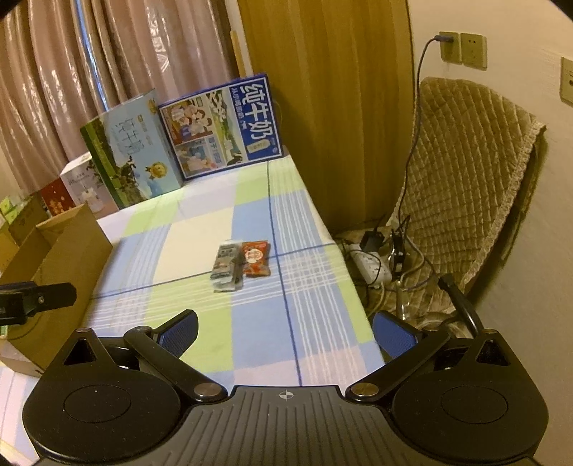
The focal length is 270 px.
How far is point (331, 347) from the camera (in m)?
0.289
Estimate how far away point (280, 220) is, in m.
0.484
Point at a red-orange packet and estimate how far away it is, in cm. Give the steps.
Pixel: (255, 251)
Edges: (244, 258), (267, 258)
Apparent size = 267 − 244 = 23 px
Physical size ≈ 3.5 cm
Depth = focal length × physical size / apparent size = 270 × 3.5 / 23 = 41.1 cm
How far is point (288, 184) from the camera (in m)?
0.571
